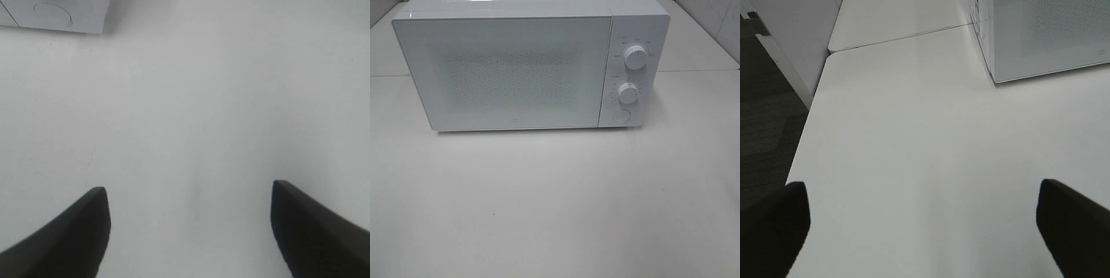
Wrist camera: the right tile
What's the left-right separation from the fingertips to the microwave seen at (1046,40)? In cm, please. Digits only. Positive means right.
20
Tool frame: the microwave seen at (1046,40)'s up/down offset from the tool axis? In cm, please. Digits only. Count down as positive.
-4
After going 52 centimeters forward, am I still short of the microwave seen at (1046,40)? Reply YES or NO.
NO.
